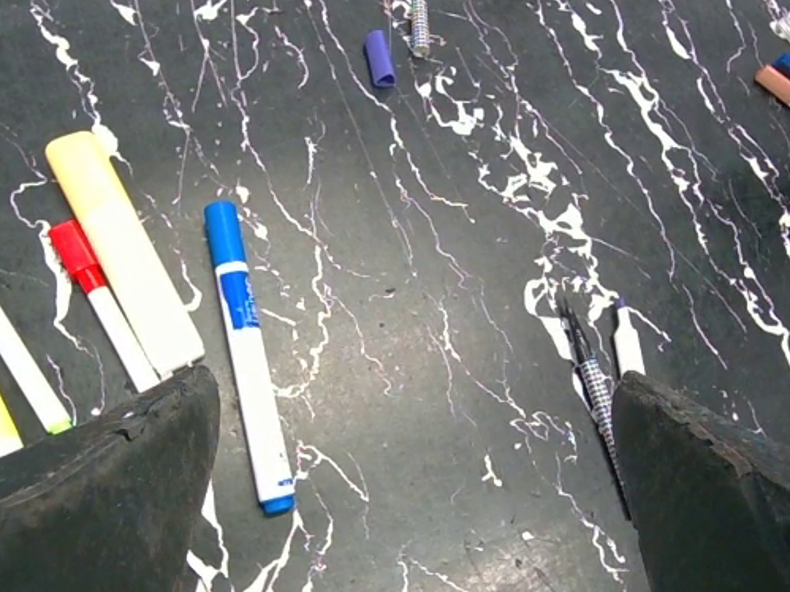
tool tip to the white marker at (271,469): 16.5 cm
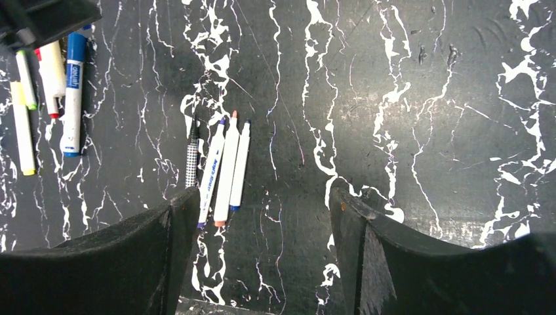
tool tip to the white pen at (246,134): 12.7 cm
